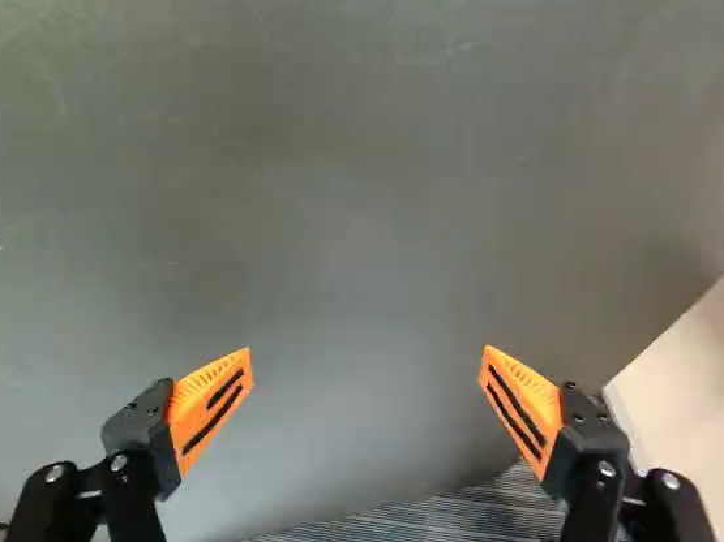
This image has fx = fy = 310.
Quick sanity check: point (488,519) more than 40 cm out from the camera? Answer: Yes
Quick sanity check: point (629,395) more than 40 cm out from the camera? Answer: Yes
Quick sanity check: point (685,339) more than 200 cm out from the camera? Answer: No
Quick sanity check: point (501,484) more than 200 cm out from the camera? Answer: No
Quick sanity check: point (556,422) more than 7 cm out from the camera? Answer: Yes
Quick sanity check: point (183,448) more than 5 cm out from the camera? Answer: Yes
